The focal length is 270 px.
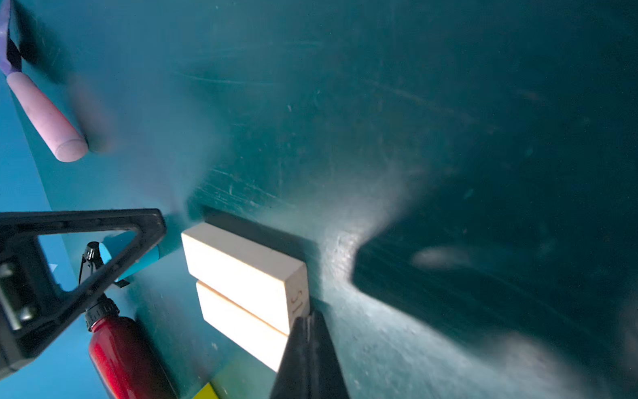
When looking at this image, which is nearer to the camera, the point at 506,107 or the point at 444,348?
the point at 506,107

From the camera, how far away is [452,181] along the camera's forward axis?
74 millimetres

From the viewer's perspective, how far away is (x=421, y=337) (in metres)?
0.096

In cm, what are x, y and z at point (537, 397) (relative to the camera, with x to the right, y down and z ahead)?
(5.8, 4.9, 8.2)

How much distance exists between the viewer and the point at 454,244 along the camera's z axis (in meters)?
0.079

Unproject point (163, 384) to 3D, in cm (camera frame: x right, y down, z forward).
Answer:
(-16.7, 18.3, 29.8)

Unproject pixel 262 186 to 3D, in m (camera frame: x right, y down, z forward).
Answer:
(-0.025, -0.006, 0.118)

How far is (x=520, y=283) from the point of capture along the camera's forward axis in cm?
7.4

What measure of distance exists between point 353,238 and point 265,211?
0.043 meters

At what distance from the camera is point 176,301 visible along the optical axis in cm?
22.3

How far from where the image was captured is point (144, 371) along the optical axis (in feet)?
0.958

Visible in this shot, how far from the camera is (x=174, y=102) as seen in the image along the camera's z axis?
136 millimetres

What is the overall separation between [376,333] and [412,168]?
0.203 feet

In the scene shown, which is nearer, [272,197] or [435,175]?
[435,175]

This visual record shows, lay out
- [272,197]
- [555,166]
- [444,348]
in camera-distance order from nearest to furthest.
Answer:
[555,166] < [444,348] < [272,197]

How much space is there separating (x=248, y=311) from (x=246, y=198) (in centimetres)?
5.0

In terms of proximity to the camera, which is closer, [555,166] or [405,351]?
[555,166]

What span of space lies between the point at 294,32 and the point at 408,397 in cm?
12.7

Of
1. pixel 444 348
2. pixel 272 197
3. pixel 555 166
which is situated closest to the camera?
pixel 555 166

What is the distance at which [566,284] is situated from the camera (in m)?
0.068

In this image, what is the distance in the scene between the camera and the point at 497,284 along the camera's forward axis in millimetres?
77

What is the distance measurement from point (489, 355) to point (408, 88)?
75 mm

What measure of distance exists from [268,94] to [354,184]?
0.045 m
